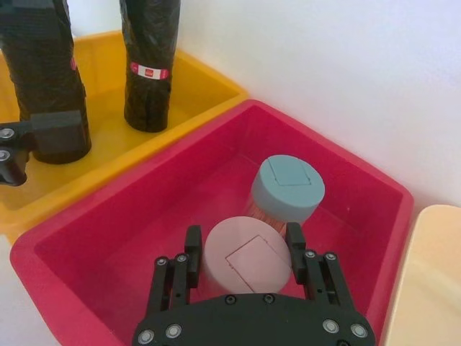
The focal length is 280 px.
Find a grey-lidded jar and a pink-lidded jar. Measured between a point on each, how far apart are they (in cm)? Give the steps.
Grey-lidded jar: pixel (288, 189), depth ≈ 18.5 cm
Pink-lidded jar: pixel (241, 260), depth ≈ 13.6 cm
Difference across the image ≈ 4.5 cm
Depth difference = 18.5 - 13.6 = 4.9 cm
Straight-line distance = √(difference across the image² + depth difference²) = √(4.5² + 4.9²) = 6.7 cm
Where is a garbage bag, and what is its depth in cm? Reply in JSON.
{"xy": [42, 68], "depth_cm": 19.0}
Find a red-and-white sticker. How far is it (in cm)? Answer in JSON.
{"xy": [148, 70], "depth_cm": 25.3}
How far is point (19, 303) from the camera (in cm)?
18.1
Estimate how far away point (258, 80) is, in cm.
29.4
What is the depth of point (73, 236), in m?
0.160
